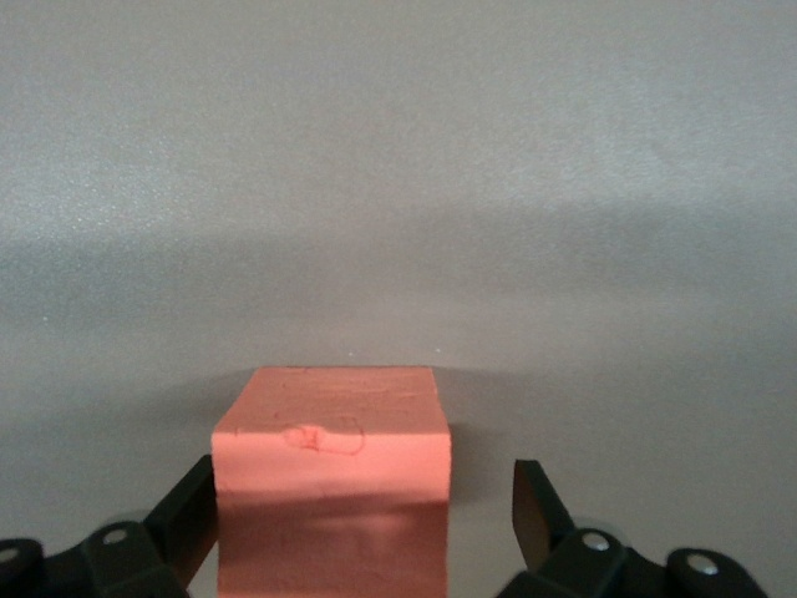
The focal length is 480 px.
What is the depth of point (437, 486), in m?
0.119
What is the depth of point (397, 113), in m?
0.158
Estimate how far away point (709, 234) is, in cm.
16.8
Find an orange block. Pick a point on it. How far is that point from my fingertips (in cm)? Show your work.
Where the fingertips would meet: at (372, 486), depth ≈ 16.4 cm
Orange block: at (333, 455), depth ≈ 11.7 cm
Forward = object depth − fingertip depth = 11.7 − 16.4 = -4.7 cm
Right of the fingertips ≈ -0.6 cm
Down from the fingertips ≈ -2.6 cm
Total distance = √(forward² + right² + down²) = √((-4.7)² + (-0.6)² + (-2.6)²) = 5.4 cm
